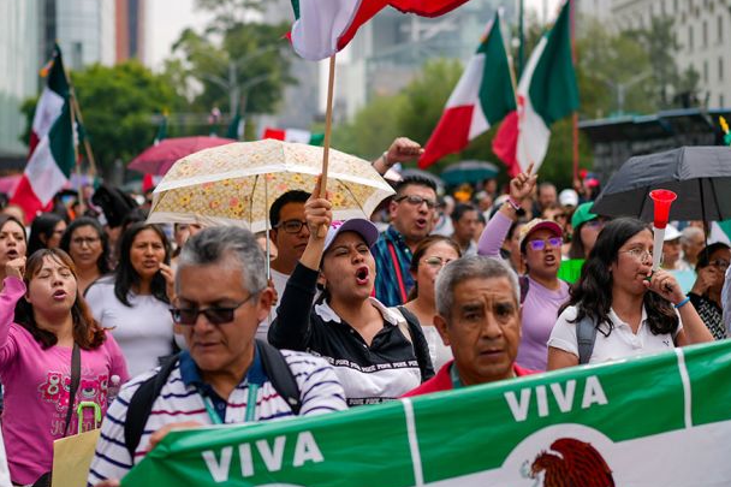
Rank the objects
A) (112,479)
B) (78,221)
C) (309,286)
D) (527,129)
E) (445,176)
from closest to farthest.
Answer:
(112,479)
(309,286)
(78,221)
(527,129)
(445,176)

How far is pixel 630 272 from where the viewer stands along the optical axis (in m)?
5.70

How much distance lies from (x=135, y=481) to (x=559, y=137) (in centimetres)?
4349

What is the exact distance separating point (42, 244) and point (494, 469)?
4.90 meters

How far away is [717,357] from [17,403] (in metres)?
2.76

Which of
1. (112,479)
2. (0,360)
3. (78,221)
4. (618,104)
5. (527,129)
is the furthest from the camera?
(618,104)

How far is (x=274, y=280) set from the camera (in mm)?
6000

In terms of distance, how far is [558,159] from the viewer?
152ft

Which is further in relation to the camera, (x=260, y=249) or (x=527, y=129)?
(x=527, y=129)

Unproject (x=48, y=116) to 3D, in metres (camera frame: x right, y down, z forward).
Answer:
(-3.47, -1.40, 14.84)

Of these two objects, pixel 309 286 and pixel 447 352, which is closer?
pixel 309 286

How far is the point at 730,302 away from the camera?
5.88 m

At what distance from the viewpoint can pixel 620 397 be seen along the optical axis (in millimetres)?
3934

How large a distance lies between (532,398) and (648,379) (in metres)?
0.39

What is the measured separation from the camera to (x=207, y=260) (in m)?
3.54

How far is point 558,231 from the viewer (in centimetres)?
745

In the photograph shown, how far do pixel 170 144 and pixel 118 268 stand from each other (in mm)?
7754

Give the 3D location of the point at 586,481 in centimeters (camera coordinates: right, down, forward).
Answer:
(62, 67, 387)

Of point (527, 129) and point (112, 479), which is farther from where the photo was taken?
point (527, 129)

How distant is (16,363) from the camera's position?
5429 mm

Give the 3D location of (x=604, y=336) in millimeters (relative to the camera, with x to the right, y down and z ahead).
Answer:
(985, 381, 5616)

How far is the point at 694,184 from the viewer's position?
784 cm

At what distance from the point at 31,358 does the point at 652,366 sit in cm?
259
